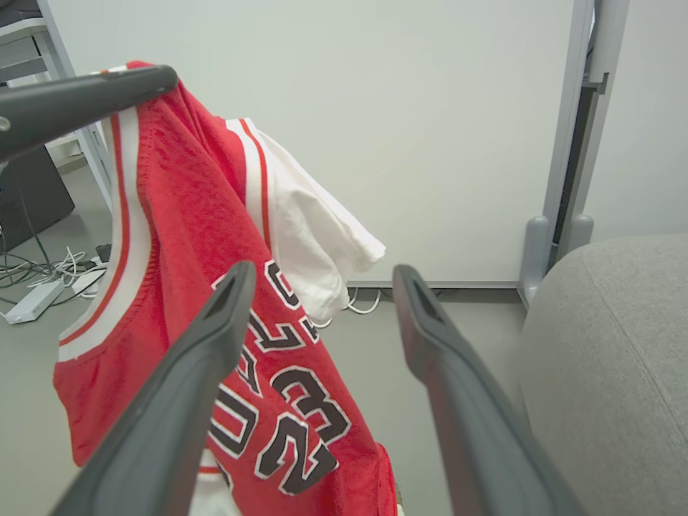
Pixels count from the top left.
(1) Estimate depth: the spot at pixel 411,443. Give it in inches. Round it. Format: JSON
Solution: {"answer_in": 24}
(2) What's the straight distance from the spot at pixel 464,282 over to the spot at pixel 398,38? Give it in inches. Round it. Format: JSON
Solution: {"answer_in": 21}
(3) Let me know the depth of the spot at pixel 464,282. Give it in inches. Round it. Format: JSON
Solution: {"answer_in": 33}
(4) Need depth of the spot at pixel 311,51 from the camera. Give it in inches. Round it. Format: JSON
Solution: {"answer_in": 25}
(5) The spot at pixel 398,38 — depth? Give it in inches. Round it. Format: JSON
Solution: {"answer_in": 24}
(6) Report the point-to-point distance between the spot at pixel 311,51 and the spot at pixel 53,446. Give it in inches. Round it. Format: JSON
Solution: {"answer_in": 36}
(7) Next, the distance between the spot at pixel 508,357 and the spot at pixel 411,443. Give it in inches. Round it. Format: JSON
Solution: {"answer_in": 11}
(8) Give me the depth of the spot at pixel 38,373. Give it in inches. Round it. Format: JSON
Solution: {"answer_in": 33}
